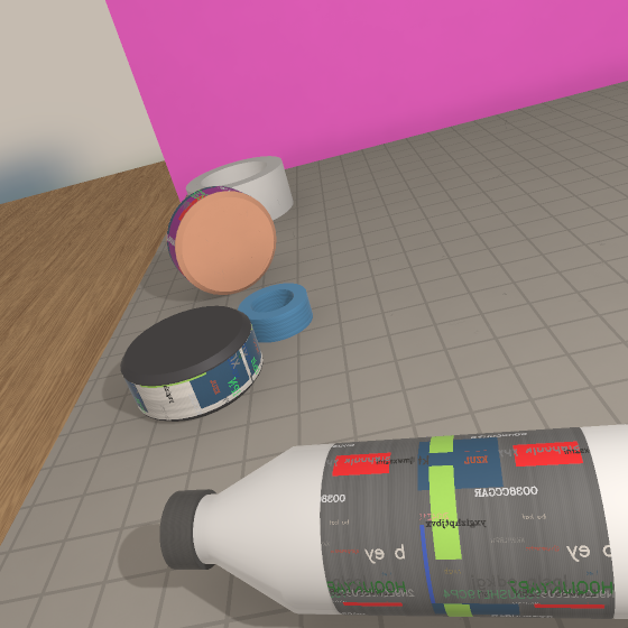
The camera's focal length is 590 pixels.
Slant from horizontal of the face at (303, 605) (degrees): 80°
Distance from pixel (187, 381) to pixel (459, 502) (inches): 8 in
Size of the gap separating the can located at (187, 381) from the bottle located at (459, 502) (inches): 4 in
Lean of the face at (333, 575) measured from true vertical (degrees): 19°
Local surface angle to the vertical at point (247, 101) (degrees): 0°
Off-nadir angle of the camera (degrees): 62°
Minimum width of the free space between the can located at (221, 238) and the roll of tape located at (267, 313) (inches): 2 in
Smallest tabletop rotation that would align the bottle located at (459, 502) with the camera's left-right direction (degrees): 10°
